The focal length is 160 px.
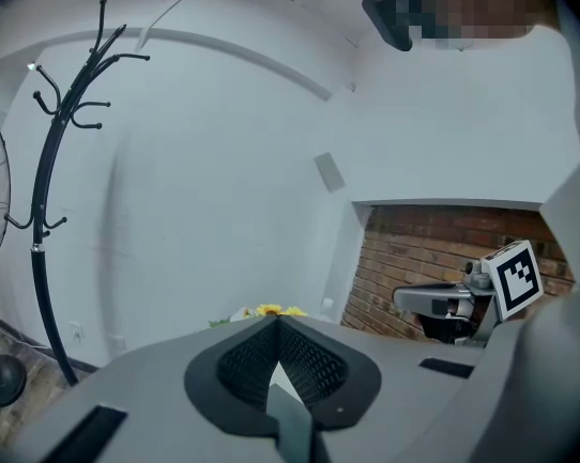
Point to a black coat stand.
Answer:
(44, 229)

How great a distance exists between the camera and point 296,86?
0.852m

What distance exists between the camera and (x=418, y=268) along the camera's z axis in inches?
25.20

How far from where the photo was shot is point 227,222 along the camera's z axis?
75.0cm

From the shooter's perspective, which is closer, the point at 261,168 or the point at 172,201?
the point at 172,201

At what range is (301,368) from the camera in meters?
0.073

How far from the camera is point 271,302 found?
882 mm

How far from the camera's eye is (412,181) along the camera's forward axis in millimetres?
609

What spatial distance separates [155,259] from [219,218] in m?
0.363

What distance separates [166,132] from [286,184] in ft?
2.190

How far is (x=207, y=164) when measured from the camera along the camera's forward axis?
2.244 feet

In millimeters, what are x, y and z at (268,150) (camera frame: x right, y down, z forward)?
(-115, -439, 814)

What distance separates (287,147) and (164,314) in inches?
43.95

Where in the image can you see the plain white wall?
[209,174]

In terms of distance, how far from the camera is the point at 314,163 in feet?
3.112

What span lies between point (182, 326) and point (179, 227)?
1.711ft

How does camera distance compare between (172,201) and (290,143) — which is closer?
(172,201)

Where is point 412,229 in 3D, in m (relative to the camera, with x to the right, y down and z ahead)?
(0.614, -0.013, 0.709)
